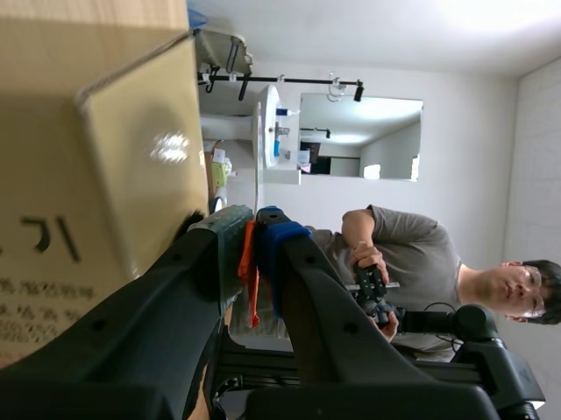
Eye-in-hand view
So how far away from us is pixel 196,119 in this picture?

0.6 feet

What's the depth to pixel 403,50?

6.9 feet

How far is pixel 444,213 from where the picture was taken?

8.2 feet

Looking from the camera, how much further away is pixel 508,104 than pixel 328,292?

7.6 feet

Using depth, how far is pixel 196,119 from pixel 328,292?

0.4 feet

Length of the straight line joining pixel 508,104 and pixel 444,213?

2.9 feet

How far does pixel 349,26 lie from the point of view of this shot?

6.1 feet

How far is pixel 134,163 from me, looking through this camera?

0.4 feet

